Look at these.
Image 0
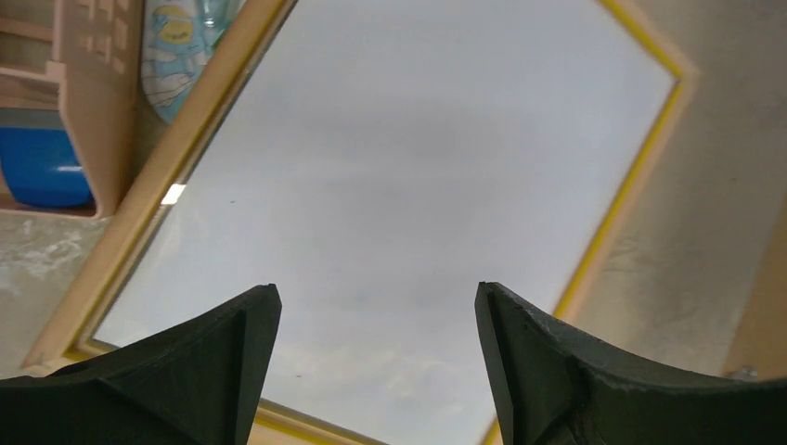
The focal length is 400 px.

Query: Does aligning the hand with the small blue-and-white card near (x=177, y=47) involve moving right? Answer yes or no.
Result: no
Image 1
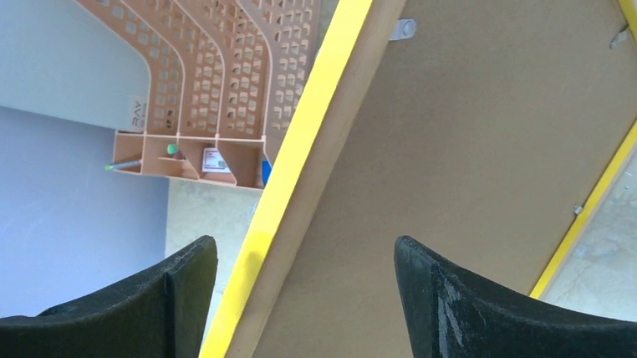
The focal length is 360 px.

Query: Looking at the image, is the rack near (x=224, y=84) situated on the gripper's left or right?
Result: left
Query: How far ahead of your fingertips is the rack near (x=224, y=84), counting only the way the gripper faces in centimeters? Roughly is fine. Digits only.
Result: 34
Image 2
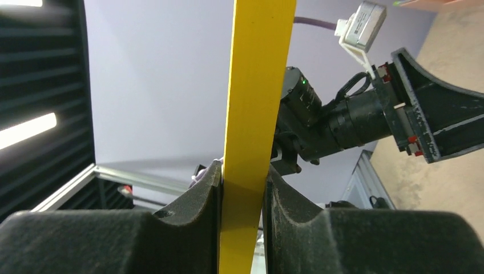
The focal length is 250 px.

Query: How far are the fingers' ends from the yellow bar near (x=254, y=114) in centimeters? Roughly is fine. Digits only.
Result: 6
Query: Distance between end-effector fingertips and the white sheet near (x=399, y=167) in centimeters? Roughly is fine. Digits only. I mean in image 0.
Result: 16
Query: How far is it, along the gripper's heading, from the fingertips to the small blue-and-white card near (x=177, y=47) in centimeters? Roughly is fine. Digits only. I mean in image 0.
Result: 16
